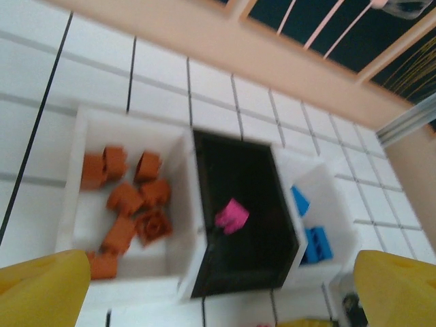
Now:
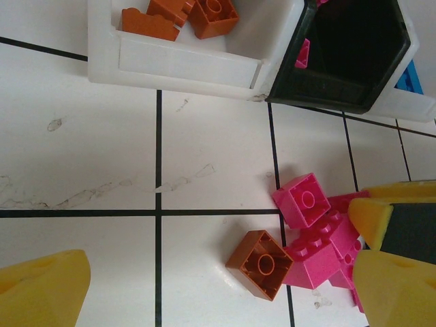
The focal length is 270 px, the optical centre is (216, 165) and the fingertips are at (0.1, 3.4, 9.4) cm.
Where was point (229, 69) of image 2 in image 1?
[157, 288]
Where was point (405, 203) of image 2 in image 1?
out of view
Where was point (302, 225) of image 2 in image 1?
out of view
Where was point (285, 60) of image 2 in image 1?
[199, 277]
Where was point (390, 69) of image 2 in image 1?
[287, 264]
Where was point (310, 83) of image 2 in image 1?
[225, 282]
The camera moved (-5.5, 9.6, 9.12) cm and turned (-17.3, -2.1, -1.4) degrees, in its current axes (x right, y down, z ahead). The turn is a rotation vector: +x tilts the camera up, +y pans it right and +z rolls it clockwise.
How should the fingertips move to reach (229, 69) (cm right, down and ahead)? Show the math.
In image 1: (157, 288)
Lens distortion: small
Without the rotation = (157, 288) rotated by (17.3, 2.1, 1.4) degrees = (170, 197)
Shift in y = 197 − 69 = 128 px
Pixels from centre = 197 − 165 = 32 px
Depth = (focal length × move down − pixels from centre × move ahead) ÷ shift = (270 × 9.6 − 32 × 9.12) ÷ 128 = (2592 − 291.84) ÷ 128 = 2300.16 ÷ 128 = 18.0 cm
Right of the camera = (x − centre x) × depth ÷ focal length = (229 − 216) × 18.0 ÷ 270 = 0.9 cm
Down from the camera = (y − centre y) × depth ÷ focal length = (69 − 165) × 18.0 ÷ 270 = -6.4 cm
From the fingertips = (right, down, depth) − fingertips = (0.9, -6.4, 18.0) − (0.1, 3.4, 9.4) = (0.8, -9.8, 8.6) cm
Between the fingers? no
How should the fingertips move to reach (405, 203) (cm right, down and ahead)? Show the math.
In image 1: out of view, so can't triangulate
Depth by eye ≈ 16.8 cm
Right of the camera = (x − centre x) × depth ÷ focal length = (405 − 216) × 16.8 ÷ 270 = 11.8 cm
Down from the camera = (y − centre y) × depth ÷ focal length = (203 − 165) × 16.8 ÷ 270 = 2.4 cm
From the fingertips = (right, down, depth) − fingertips = (11.8, 2.4, 16.8) − (0.1, 3.4, 9.4) = (11.7, -1.0, 7.4) cm
Between the fingers? no
